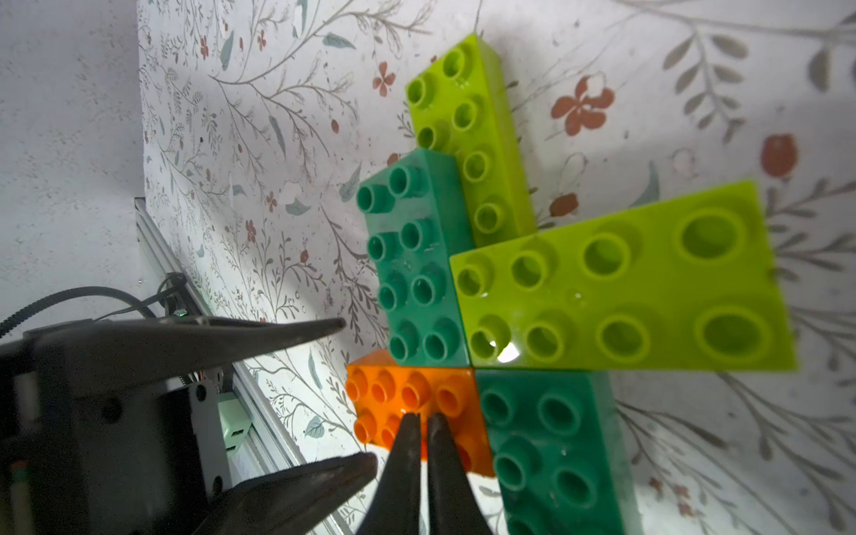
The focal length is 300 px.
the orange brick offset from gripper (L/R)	left: 1.4 cm
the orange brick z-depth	11.0 cm
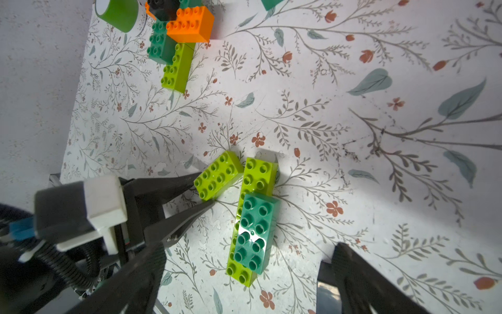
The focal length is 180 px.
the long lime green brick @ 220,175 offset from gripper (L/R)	left: 3.5 cm
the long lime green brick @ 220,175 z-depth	20.4 cm
